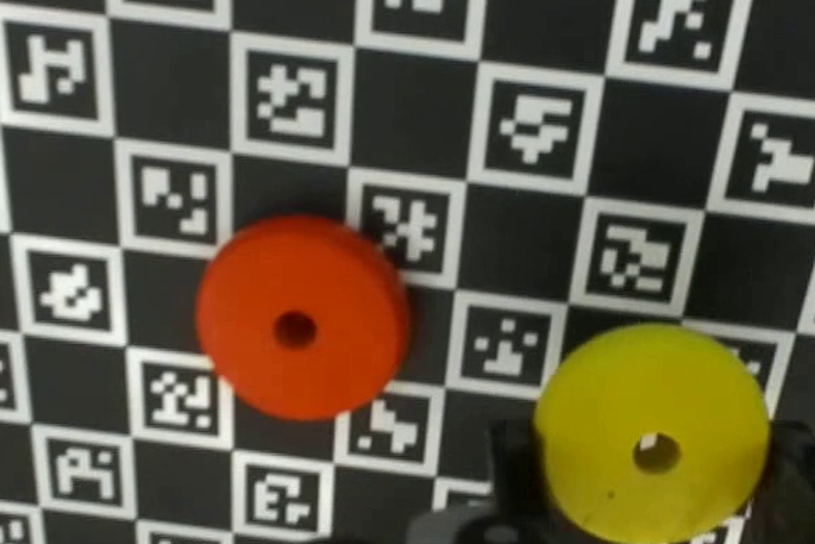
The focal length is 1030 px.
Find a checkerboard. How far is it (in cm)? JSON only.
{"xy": [749, 87], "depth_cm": 16.1}
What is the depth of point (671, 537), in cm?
16.3
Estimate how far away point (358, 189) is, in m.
0.173
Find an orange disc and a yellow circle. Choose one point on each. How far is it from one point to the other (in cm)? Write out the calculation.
Orange disc: pixel (302, 311), depth ≈ 17.4 cm
Yellow circle: pixel (650, 409), depth ≈ 15.6 cm
Gap in the image plane ≈ 5.8 cm
Depth gap = 17.4 − 15.6 = 1.8 cm
Total distance = √(gap in the image plane² + depth gap²) = √(5.8² + 1.8²) = 6.1 cm
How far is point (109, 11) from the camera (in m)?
0.164
